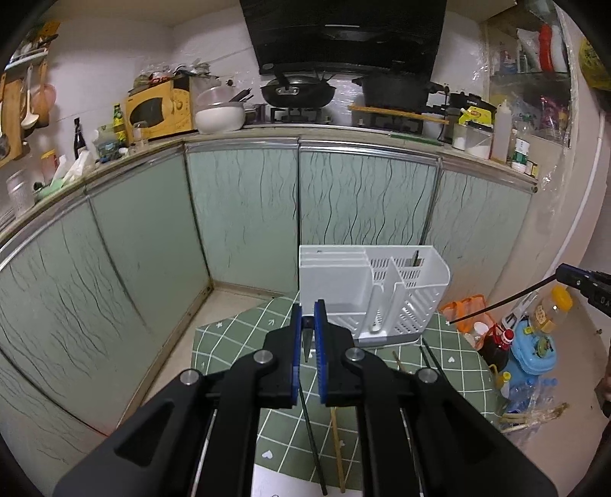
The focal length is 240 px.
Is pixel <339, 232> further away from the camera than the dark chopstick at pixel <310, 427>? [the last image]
Yep
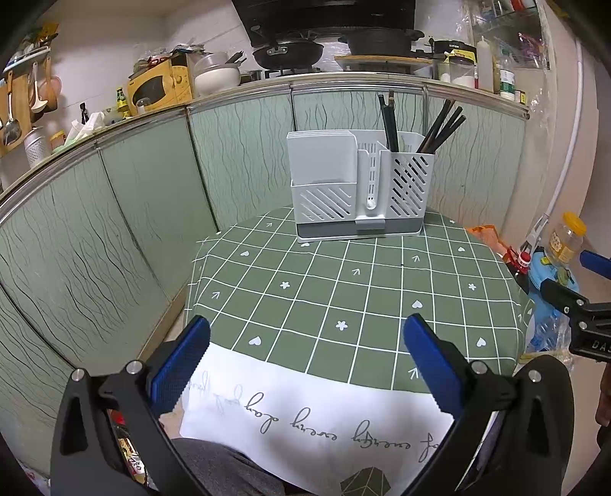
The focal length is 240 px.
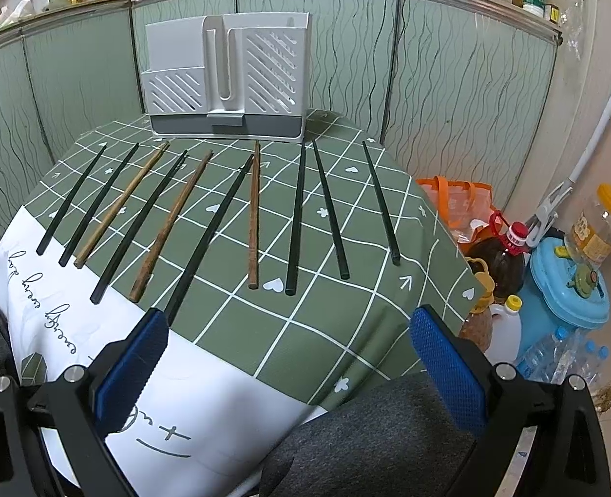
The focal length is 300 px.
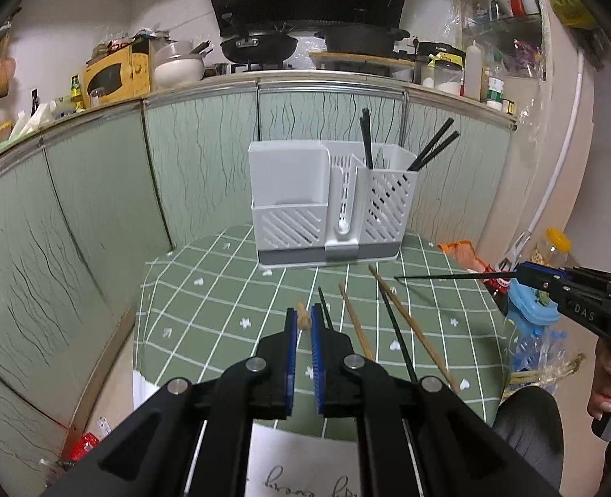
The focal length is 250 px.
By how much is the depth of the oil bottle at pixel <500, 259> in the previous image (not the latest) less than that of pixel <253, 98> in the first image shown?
56.6 centimeters
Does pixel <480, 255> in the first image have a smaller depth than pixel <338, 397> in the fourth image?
Nope
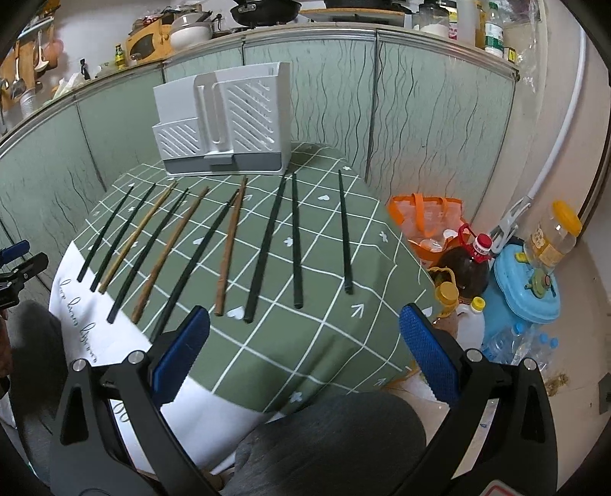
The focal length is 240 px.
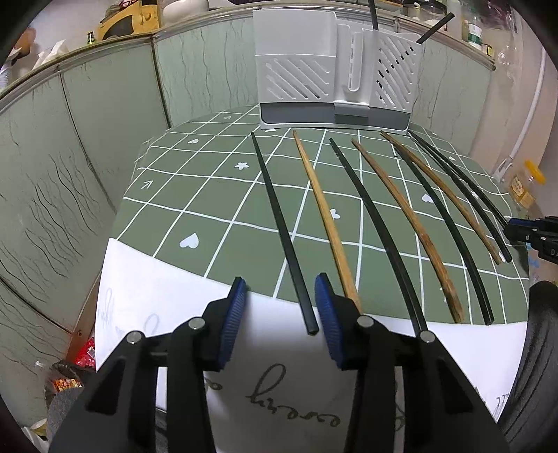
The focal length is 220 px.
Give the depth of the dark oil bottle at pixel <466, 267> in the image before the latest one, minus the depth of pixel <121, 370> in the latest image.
41.4 centimeters
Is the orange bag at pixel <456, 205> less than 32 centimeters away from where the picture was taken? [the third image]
Nope
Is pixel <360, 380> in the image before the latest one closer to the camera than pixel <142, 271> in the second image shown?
Yep
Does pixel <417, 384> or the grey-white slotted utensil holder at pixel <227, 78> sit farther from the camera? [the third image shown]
The grey-white slotted utensil holder at pixel <227, 78>
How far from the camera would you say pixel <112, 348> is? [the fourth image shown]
About 62.7 centimeters
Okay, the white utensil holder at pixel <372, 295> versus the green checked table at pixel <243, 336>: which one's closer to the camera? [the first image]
The white utensil holder
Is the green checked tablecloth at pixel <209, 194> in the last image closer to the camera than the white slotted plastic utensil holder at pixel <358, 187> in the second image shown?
Yep
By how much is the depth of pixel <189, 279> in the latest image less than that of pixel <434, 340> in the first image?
29.3 centimeters
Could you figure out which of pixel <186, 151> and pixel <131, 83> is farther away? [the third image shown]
Pixel <131, 83>
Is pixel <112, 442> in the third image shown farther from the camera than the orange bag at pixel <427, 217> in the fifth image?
Nope
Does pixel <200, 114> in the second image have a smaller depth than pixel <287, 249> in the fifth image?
Nope
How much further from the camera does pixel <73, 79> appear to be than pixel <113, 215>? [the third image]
About 34.5 centimeters
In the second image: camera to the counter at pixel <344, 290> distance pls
About 32.8 centimeters
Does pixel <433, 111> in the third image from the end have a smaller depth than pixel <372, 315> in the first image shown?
Nope
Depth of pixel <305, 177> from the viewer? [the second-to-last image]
About 37.2 centimeters
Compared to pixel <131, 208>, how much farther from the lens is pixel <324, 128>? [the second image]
About 12.9 centimeters
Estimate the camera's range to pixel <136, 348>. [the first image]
About 61.8 centimeters
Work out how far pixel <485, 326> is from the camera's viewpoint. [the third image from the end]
About 29.4 centimeters
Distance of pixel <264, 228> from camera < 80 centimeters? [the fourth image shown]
Yep
